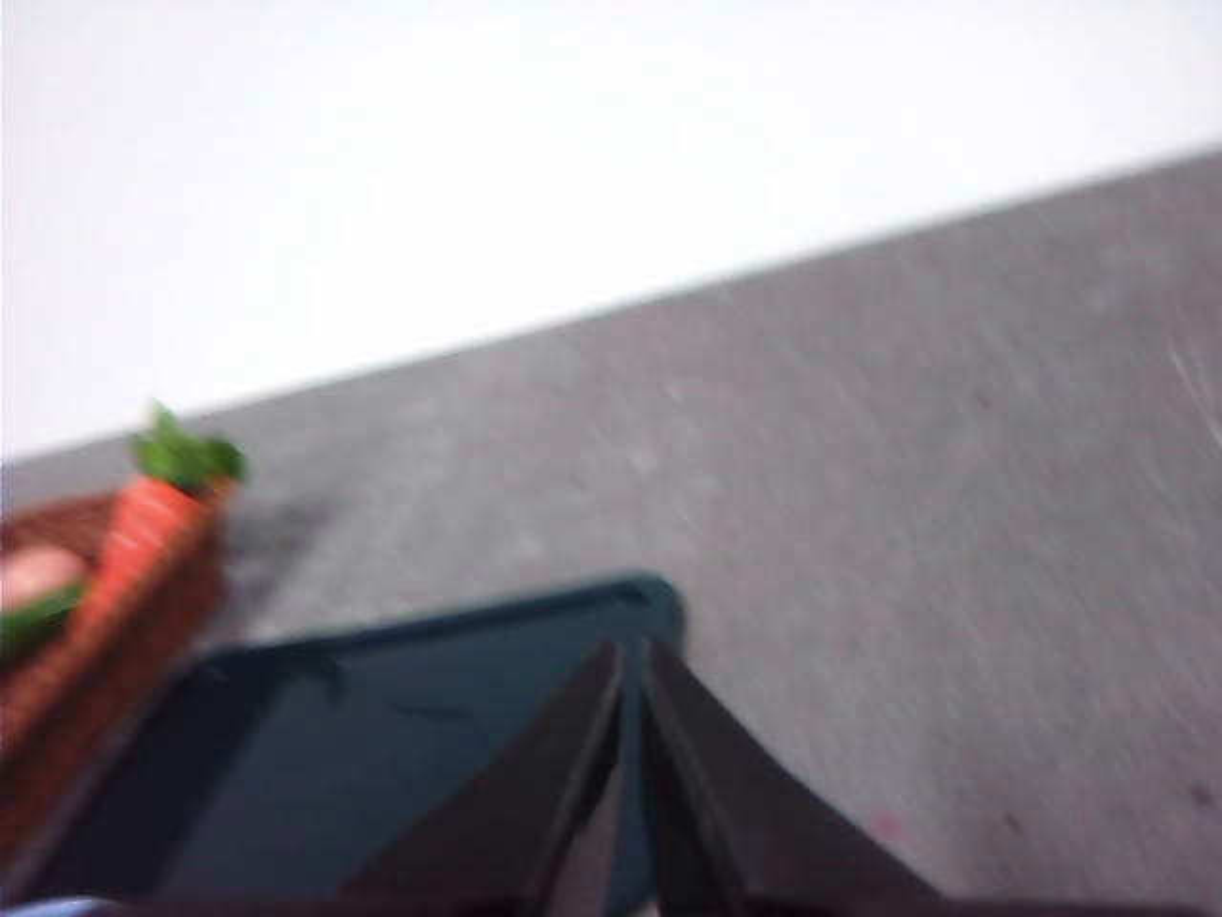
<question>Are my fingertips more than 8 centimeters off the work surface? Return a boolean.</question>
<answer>true</answer>
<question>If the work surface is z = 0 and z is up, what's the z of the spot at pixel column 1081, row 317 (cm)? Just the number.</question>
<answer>0.0</answer>
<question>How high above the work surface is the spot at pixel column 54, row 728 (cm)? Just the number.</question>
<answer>3.8</answer>
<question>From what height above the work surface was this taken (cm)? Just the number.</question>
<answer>24.5</answer>
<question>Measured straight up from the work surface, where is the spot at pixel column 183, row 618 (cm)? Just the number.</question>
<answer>1.9</answer>
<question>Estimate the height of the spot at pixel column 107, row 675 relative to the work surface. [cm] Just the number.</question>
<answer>3.4</answer>
